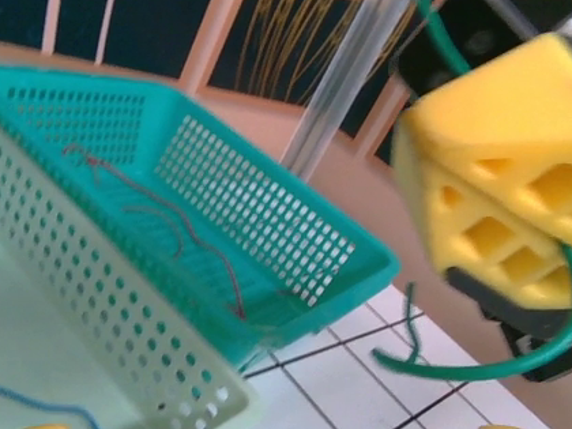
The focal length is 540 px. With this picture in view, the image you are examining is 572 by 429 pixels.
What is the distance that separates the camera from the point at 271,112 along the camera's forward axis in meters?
0.790

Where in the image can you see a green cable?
(473, 372)

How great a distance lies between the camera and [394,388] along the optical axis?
52.4 centimetres

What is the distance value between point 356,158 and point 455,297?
254 mm

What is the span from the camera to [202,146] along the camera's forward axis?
0.613 metres

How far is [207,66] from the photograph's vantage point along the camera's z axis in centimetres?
66.3

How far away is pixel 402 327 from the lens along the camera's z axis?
63.9 centimetres

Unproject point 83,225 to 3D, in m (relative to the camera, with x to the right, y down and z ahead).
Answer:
(-0.140, 0.008, 0.368)

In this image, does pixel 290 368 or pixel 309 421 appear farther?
pixel 290 368

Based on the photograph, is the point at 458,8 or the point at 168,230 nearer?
the point at 458,8

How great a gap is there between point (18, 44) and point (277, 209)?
291 mm

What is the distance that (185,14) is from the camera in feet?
1.964

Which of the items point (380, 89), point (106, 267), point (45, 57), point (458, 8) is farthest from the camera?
point (380, 89)

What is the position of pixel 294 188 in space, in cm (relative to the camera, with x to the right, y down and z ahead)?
(0.9, -2.6, 56.3)

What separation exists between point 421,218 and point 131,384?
28.9 centimetres

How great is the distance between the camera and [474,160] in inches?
4.35

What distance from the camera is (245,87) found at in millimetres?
728

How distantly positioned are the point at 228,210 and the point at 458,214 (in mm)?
487
